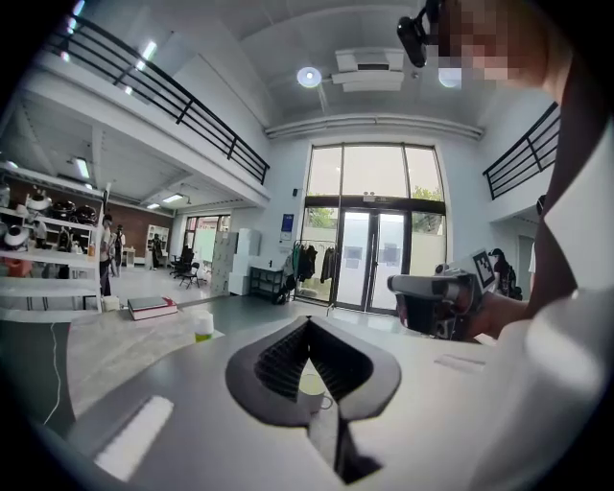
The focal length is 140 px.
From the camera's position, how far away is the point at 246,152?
10.210ft

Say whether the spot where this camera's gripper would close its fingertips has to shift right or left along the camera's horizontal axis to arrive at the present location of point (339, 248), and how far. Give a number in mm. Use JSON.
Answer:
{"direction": "right", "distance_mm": 772}

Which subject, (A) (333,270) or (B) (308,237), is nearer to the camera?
(A) (333,270)

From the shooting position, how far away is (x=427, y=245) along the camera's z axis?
2.736 m

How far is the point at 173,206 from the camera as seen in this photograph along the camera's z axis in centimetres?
468.5

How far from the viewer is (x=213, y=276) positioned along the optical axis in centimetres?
374.0

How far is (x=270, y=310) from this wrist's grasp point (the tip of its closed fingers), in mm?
3031

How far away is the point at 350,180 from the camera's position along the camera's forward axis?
3490mm

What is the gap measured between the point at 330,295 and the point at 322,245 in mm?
1218

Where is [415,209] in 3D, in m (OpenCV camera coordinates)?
(2.545, -0.823, 2.868)

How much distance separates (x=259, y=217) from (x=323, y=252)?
2024 mm

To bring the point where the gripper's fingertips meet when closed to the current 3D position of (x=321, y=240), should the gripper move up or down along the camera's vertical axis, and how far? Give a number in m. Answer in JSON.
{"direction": "up", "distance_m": 0.165}

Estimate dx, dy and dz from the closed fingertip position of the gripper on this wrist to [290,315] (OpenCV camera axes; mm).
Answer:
(-327, 1328, 2515)

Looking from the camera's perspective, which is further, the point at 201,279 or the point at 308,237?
the point at 201,279

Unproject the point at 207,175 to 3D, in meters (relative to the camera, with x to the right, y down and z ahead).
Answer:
(-1.772, -1.234, 2.158)

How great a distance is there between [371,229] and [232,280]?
3.640 meters

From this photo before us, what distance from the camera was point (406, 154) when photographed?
309.1cm

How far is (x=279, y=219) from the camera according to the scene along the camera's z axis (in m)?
3.675

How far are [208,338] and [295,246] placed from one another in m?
2.924

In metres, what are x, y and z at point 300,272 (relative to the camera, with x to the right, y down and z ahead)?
(-0.131, 0.616, 3.118)

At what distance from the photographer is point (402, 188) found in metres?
3.055

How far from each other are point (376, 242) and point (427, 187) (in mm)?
1976

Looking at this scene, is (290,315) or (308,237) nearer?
(290,315)

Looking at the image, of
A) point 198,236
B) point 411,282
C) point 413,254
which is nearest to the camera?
point 411,282

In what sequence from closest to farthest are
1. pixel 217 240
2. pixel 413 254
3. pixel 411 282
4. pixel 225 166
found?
pixel 411 282, pixel 225 166, pixel 413 254, pixel 217 240

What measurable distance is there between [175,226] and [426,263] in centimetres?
910.9

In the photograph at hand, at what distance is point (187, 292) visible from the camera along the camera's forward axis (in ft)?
10.227
